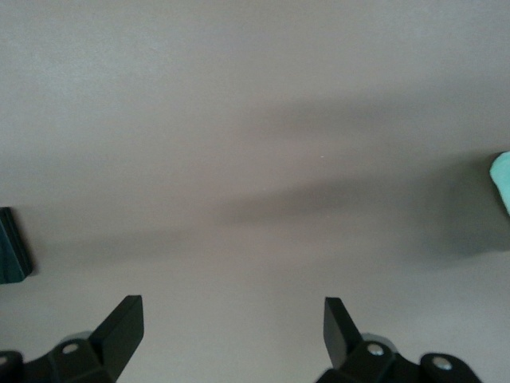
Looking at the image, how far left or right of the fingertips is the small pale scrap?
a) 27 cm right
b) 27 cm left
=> a
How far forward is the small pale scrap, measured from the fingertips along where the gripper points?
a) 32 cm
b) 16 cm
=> b
